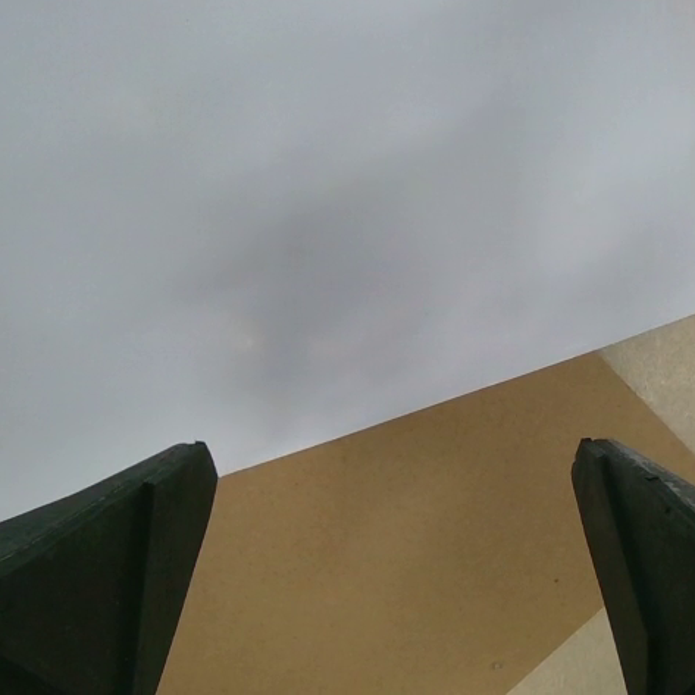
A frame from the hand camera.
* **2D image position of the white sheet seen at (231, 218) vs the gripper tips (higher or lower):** Higher.
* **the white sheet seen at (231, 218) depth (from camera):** 21.3 centimetres.
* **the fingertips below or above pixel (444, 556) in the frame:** Above.
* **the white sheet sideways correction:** 5.9 centimetres left.
